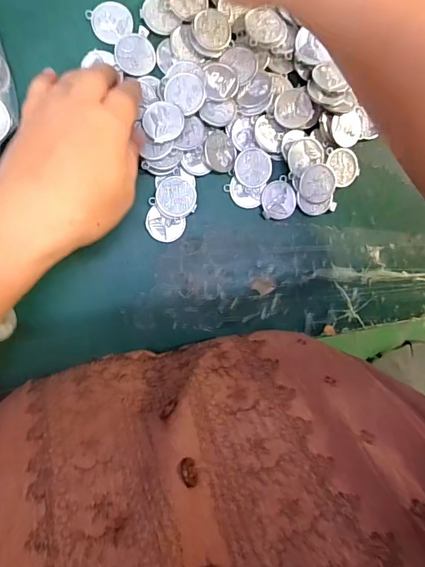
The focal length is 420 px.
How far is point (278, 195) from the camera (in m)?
0.320
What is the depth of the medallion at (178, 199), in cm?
30.7
